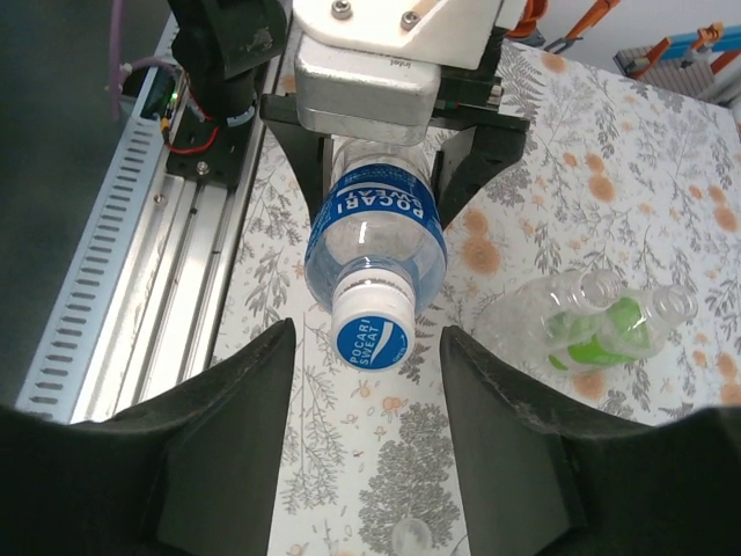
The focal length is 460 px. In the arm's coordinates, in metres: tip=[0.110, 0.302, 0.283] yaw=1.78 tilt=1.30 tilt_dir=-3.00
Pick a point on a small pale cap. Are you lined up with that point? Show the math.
Small pale cap: at (410, 535)
Going straight down, the gripper lands at: (363, 338)
Gap right in the image ≈ 0.110 m
Gap up in the image ≈ -0.085 m
Image right, in the arm's axes = (cos(yaw), sin(yaw)) = (cos(1.78), sin(1.78)) = (-0.208, 0.978)
Image up, in the arm's axes = (-sin(yaw), cos(yaw)) = (-0.978, -0.208)
Move = gap right * image right + gap up * image up = 0.110 * (-0.208, 0.978) + (-0.085) * (-0.978, -0.208) = (0.060, 0.125) m
New position = tip + move = (0.110, 0.302) + (0.060, 0.125) = (0.170, 0.427) m
Length of the move = sqrt(0.060^2 + 0.125^2) = 0.139 m
Lined up (within 0.02 m)? 0.139 >= 0.02, so no
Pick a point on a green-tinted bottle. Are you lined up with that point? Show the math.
Green-tinted bottle: at (596, 338)
Going straight down, the gripper lands at: (363, 338)
Gap right in the image ≈ 0.248 m
Gap up in the image ≈ 0.069 m
Image right, in the arm's axes = (cos(yaw), sin(yaw)) = (cos(1.78), sin(1.78)) = (-0.208, 0.978)
Image up, in the arm's axes = (-sin(yaw), cos(yaw)) = (-0.978, -0.208)
Move = gap right * image right + gap up * image up = 0.248 * (-0.208, 0.978) + 0.069 * (-0.978, -0.208) = (-0.119, 0.228) m
New position = tip + move = (0.110, 0.302) + (-0.119, 0.228) = (-0.009, 0.530) m
Length of the move = sqrt((-0.119)^2 + 0.228^2) = 0.257 m
Lined up (within 0.02 m)? 0.257 >= 0.02, so no
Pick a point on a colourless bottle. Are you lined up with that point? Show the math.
Colourless bottle: at (544, 304)
Going straight down, the gripper lands at: (363, 338)
Gap right in the image ≈ 0.187 m
Gap up in the image ≈ 0.088 m
Image right, in the arm's axes = (cos(yaw), sin(yaw)) = (cos(1.78), sin(1.78)) = (-0.208, 0.978)
Image up, in the arm's axes = (-sin(yaw), cos(yaw)) = (-0.978, -0.208)
Move = gap right * image right + gap up * image up = 0.187 * (-0.208, 0.978) + 0.088 * (-0.978, -0.208) = (-0.125, 0.165) m
New position = tip + move = (0.110, 0.302) + (-0.125, 0.165) = (-0.015, 0.467) m
Length of the move = sqrt((-0.125)^2 + 0.165^2) = 0.207 m
Lined up (within 0.02 m)? 0.207 >= 0.02, so no
